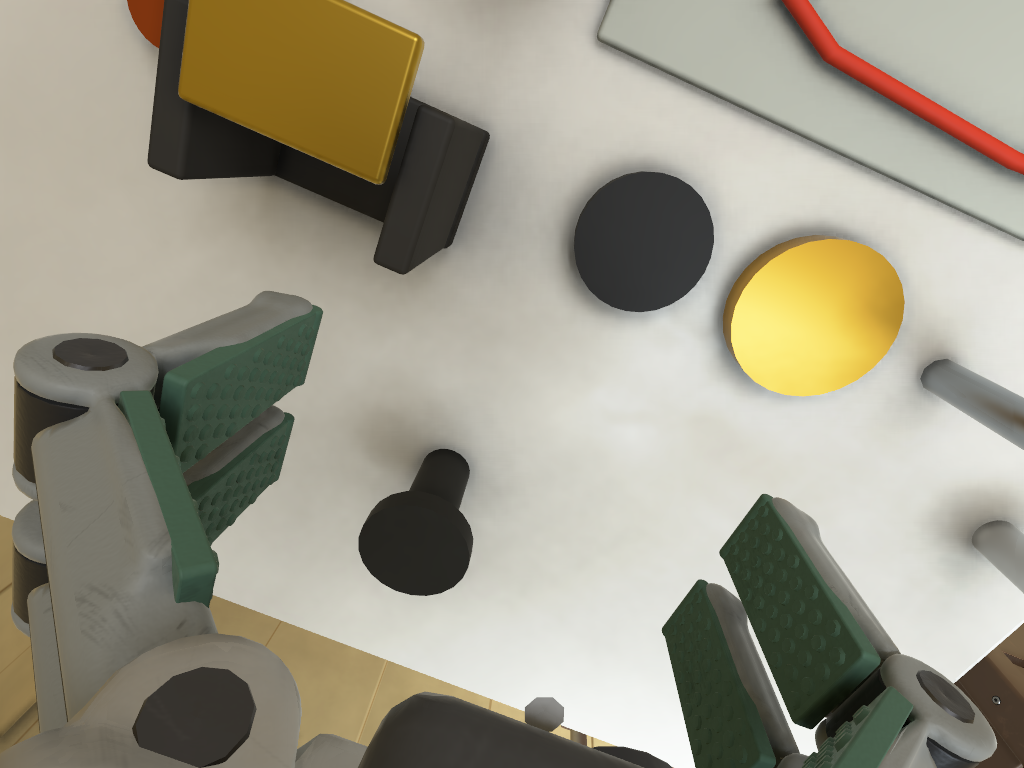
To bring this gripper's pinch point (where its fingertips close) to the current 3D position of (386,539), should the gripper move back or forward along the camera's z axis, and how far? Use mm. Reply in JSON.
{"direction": "forward", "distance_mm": 87}

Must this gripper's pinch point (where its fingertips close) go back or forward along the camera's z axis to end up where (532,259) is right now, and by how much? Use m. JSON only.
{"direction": "forward", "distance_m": 0.100}

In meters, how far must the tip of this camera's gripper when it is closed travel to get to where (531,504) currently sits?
0.157

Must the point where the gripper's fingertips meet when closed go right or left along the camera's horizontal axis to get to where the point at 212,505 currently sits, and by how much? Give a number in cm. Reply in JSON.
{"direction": "left", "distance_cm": 6.0}

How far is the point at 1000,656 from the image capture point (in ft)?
1.281

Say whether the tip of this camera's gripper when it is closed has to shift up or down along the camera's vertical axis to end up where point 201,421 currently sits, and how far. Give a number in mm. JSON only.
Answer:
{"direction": "up", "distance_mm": 19}

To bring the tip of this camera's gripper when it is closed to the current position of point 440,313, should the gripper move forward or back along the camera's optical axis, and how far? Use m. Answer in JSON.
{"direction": "forward", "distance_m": 0.114}

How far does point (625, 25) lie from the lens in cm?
19.3

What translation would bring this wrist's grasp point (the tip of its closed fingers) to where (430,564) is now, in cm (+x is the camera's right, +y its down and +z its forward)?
(-3.4, 5.1, 9.0)

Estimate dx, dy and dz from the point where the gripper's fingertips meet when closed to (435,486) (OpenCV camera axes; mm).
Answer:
(-35, 22, 111)

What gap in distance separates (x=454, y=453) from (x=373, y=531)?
2.62 inches

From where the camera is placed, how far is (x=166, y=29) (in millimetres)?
150

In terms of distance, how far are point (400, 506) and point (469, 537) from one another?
0.107 feet

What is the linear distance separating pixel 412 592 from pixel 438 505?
46 millimetres

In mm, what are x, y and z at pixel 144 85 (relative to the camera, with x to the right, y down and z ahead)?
(-155, -126, 221)

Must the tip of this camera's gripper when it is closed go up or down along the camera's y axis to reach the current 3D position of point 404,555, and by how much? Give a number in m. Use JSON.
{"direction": "down", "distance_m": 0.047}

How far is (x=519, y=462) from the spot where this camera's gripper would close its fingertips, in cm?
14.2

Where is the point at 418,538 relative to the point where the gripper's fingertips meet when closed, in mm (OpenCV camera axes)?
(-38, 39, 85)

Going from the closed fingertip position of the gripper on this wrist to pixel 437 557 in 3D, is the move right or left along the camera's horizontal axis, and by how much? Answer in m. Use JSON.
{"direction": "left", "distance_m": 0.031}

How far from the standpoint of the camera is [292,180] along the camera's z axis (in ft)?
0.725
